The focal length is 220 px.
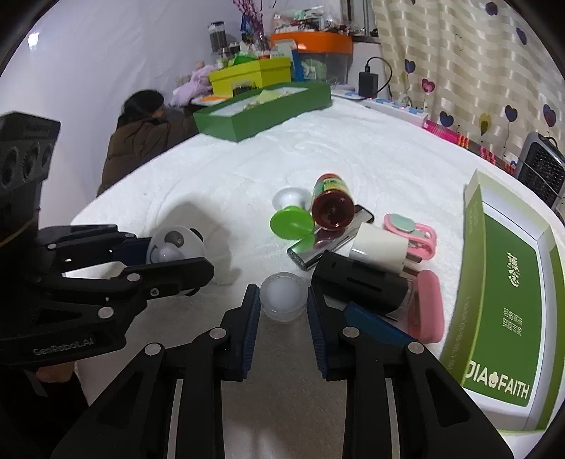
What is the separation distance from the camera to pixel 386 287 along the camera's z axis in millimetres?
116

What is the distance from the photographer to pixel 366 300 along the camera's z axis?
118 mm

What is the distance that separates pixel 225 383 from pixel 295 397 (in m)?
0.042

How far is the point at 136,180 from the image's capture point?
276mm

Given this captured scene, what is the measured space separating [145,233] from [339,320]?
0.201m

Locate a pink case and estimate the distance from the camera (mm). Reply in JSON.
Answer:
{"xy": [426, 304], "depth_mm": 105}

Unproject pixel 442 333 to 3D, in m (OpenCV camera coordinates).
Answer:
(0.095, 0.057, 0.092)

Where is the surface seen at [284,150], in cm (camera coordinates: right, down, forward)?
(0.4, -11.0, 26.2)

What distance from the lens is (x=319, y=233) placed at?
0.542 feet

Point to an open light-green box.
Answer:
[504, 282]

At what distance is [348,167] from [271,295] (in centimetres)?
17.9

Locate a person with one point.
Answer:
[137,142]

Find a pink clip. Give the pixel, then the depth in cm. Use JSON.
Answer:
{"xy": [412, 234], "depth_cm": 14.0}

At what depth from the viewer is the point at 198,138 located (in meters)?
0.337

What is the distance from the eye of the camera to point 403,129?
29.3 centimetres

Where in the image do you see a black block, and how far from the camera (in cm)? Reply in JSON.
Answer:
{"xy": [361, 285], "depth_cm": 12.1}

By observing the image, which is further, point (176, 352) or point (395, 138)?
point (395, 138)

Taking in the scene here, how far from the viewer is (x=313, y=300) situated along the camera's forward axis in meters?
0.102

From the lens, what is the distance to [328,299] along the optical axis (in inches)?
5.33

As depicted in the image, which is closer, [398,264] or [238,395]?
[238,395]

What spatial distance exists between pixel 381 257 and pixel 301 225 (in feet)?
0.202

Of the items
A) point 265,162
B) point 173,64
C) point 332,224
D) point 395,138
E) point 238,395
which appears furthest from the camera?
point 173,64

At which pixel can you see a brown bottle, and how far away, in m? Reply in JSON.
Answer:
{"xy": [332, 207], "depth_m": 0.147}
